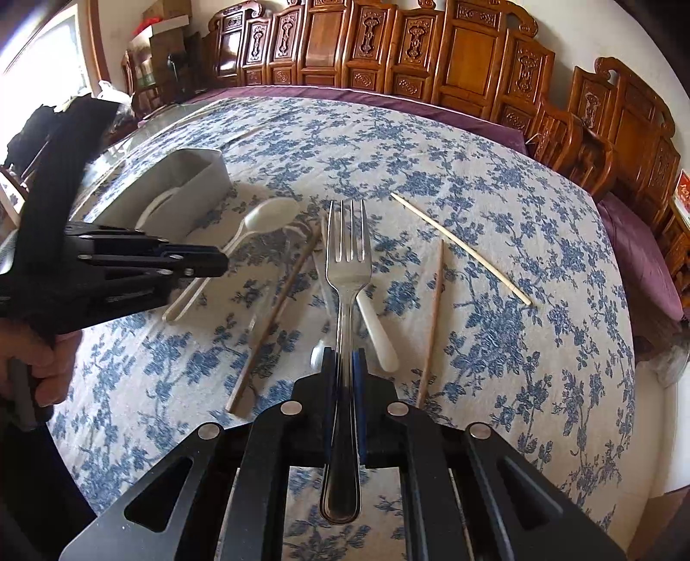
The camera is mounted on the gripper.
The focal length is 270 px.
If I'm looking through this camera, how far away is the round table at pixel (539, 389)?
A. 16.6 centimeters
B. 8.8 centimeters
A
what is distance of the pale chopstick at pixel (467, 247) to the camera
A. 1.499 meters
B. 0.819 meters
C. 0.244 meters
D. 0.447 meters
C
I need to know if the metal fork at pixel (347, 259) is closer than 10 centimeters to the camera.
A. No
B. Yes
A
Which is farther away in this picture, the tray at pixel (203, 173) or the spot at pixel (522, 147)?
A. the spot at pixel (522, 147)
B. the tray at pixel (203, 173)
A
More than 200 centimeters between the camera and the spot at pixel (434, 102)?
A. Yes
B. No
B
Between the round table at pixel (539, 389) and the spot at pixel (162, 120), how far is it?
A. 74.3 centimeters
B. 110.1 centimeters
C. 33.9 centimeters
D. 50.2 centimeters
B
